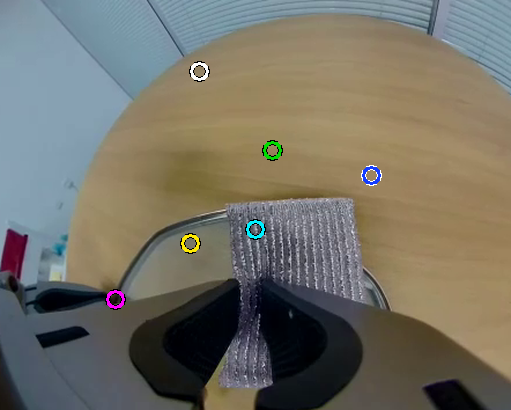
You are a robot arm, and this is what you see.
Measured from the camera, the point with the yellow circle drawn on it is 17.5 cm away.
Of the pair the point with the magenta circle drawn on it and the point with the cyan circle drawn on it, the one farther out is the point with the magenta circle drawn on it.
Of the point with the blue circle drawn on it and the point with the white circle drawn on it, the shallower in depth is the point with the blue circle drawn on it.
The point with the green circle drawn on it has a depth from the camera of 19.3 cm.
